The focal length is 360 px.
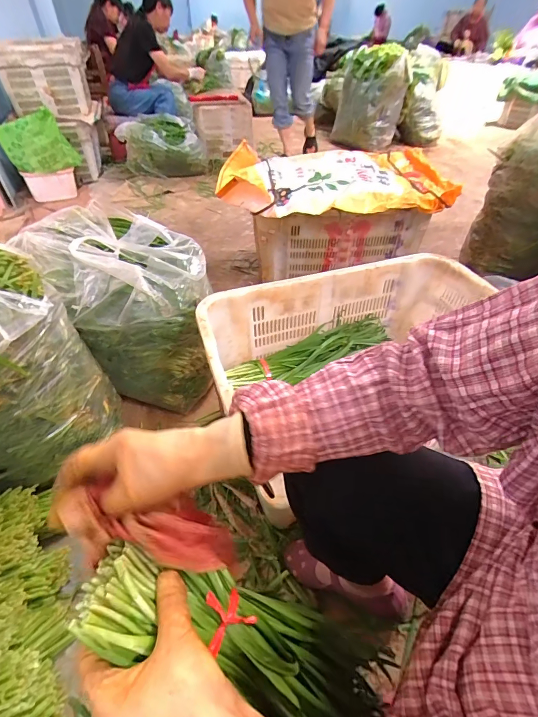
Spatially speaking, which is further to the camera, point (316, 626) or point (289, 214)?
point (289, 214)

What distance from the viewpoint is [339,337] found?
3.125 feet

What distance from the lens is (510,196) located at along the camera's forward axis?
1210 mm

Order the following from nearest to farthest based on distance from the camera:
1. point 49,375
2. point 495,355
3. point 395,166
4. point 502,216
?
point 495,355
point 49,375
point 502,216
point 395,166

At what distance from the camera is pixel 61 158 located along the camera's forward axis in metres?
1.956

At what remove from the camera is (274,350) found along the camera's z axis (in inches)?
38.71

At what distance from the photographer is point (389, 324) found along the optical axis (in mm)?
1034

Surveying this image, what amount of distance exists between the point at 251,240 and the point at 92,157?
1269 mm

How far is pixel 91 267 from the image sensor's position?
839mm

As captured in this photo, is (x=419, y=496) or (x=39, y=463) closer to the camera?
(x=419, y=496)

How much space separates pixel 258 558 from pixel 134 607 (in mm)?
505

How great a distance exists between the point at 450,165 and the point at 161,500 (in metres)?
2.716

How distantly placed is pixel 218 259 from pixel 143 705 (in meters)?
1.539

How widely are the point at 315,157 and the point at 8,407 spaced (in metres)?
1.305

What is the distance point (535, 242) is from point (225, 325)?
3.846ft

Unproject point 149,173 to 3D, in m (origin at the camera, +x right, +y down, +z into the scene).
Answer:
(-0.744, -1.150, 2.228)

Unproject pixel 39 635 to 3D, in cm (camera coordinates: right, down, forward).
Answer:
(-39.1, 47.2, 61.1)

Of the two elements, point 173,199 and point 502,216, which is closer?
point 502,216

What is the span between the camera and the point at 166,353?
89.0 cm

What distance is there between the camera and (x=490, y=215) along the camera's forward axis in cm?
127.7

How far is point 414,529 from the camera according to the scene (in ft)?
1.517

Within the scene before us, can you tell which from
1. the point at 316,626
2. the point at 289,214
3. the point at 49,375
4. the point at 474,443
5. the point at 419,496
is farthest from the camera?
the point at 289,214

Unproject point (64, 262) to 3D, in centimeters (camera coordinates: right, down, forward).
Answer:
(-48.8, -23.0, 85.6)
